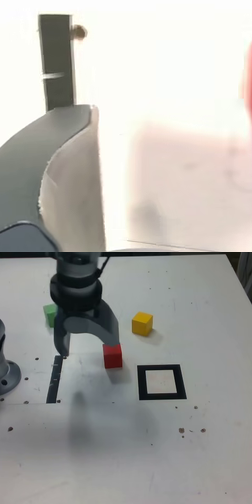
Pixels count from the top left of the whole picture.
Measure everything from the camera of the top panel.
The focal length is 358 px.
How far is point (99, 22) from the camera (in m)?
0.193
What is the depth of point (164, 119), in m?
0.209
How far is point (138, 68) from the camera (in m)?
0.200
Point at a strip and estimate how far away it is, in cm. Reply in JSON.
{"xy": [54, 60], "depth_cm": 20.7}
